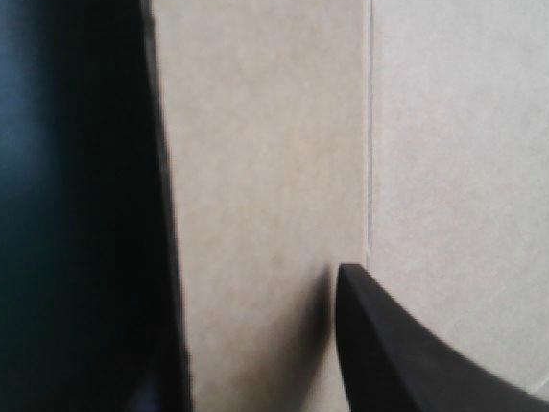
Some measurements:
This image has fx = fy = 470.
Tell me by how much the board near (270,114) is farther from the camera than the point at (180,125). I'd say 2.1 cm.
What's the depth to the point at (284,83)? Somewhere near 9.3 cm.
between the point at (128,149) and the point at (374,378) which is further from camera The farther one is the point at (128,149).
